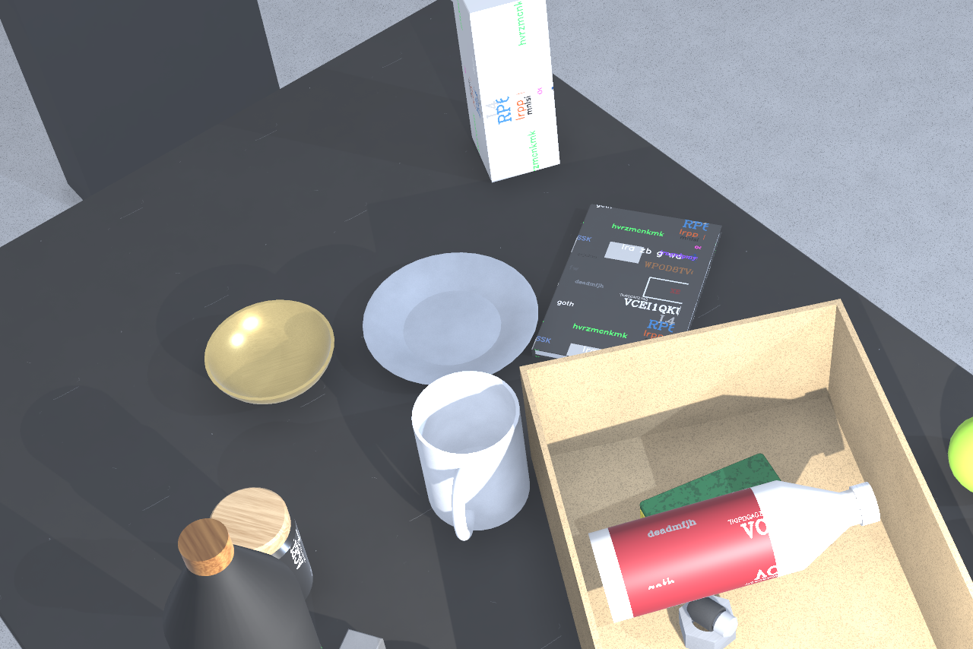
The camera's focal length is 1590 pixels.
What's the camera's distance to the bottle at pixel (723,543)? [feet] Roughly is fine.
4 feet
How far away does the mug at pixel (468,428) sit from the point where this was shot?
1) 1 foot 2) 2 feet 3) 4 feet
3)
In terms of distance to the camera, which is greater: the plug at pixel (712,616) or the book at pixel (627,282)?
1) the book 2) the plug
1)
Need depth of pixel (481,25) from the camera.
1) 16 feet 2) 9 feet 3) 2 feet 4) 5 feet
4)
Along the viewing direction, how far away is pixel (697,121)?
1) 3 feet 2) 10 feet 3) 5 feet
2)
